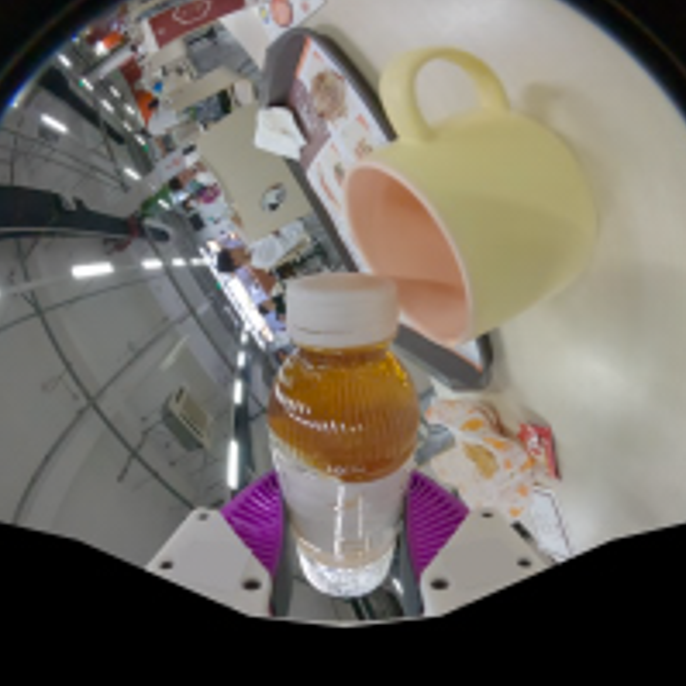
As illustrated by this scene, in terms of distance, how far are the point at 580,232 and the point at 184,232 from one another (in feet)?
26.572

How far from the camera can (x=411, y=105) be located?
0.072 m

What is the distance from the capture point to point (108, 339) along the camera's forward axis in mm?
3906

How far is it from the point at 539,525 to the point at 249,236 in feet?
2.488

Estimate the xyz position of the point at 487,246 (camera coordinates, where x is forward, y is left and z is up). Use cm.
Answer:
(7.9, -4.3, 2.9)

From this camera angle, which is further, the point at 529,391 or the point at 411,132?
the point at 529,391

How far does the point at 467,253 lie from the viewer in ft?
0.257

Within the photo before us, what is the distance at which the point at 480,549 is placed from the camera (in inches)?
2.73

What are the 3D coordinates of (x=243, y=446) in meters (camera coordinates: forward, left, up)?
(5.332, 1.925, -1.969)

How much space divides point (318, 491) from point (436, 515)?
4.5cm

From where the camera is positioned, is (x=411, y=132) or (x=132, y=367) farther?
(x=132, y=367)

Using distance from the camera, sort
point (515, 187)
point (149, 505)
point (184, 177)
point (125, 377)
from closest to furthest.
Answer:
point (515, 187) → point (184, 177) → point (149, 505) → point (125, 377)

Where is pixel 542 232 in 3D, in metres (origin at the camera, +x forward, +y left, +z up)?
(0.081, -0.068, 0.039)

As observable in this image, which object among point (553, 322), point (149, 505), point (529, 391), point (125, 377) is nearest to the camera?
point (553, 322)

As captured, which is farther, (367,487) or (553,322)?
(553,322)

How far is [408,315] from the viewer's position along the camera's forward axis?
14.8cm

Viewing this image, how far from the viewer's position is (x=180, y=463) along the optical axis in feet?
13.765

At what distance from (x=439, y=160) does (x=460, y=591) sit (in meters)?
0.124

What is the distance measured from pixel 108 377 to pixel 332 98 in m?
4.936

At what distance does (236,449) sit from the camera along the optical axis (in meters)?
4.576

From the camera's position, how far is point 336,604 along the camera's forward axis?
3809 millimetres

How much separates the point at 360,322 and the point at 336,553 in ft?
0.330

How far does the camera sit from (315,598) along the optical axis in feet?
12.101
